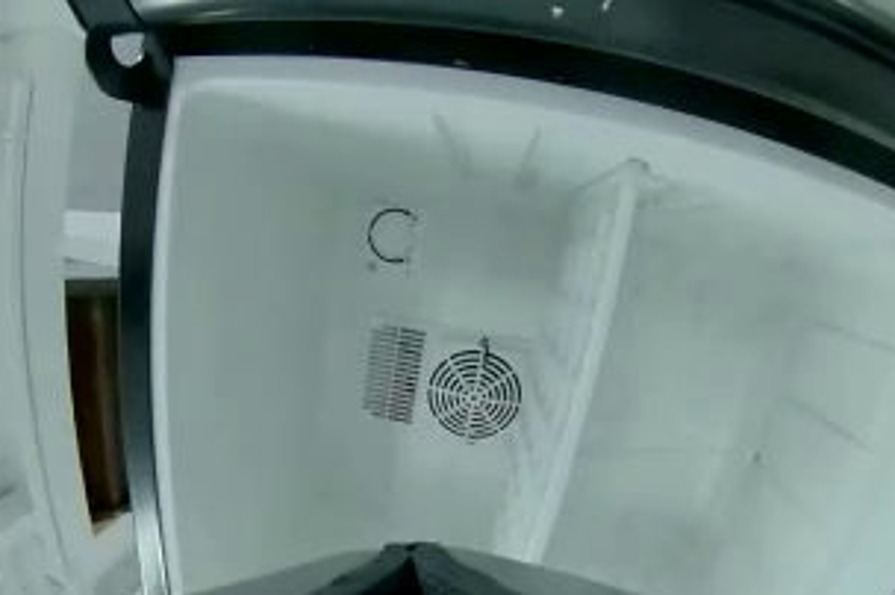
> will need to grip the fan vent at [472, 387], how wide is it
roughly 8.0 cm
